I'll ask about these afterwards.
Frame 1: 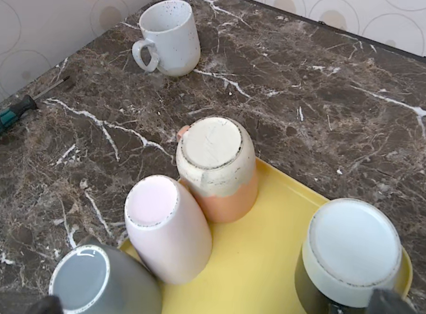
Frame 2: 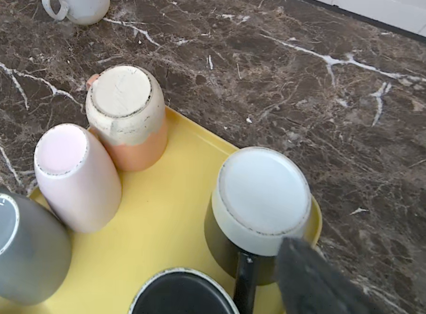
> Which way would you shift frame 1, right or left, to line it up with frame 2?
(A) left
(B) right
(A)
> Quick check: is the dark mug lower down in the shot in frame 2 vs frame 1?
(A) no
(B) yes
(A)
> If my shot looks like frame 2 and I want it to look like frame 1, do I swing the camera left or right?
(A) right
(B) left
(B)
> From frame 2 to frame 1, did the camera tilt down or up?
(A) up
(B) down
(A)
